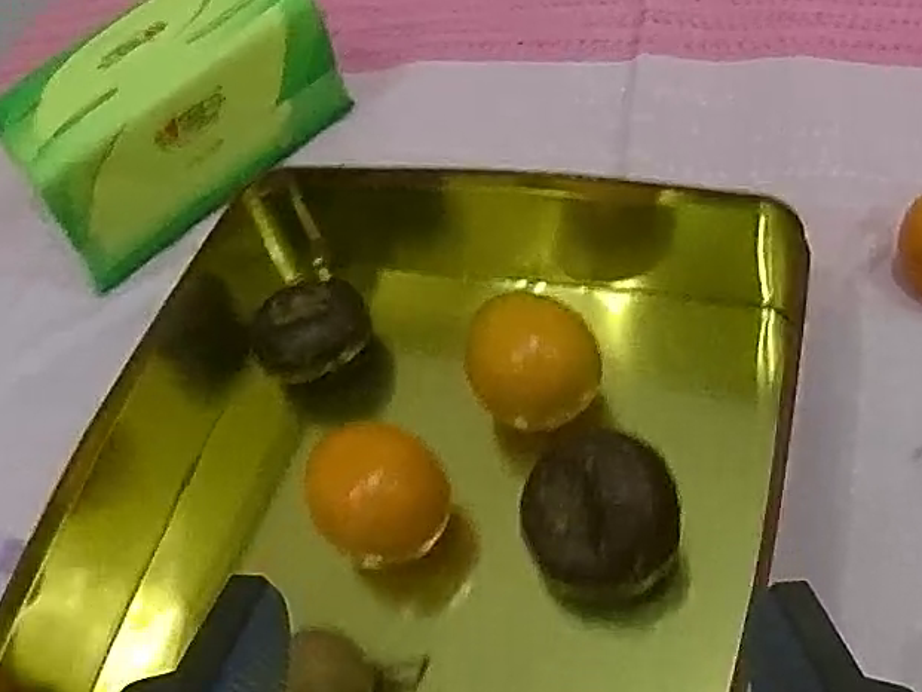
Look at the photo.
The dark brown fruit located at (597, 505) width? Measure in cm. 3.9 cm
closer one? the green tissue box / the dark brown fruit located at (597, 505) the dark brown fruit
